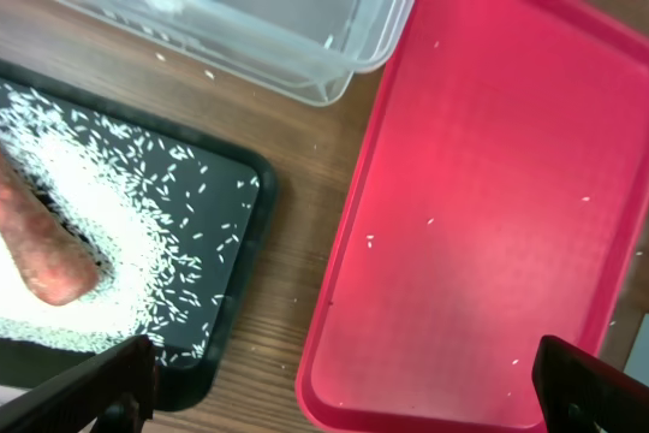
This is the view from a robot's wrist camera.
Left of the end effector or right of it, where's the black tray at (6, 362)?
left
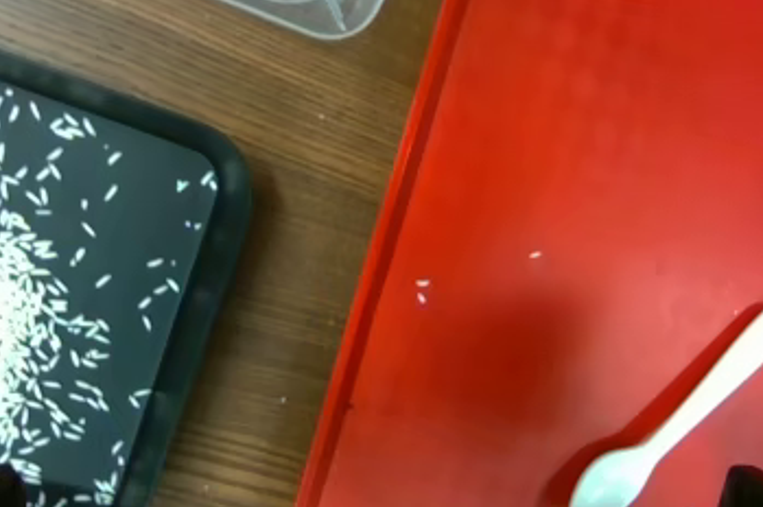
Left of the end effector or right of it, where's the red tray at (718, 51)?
right
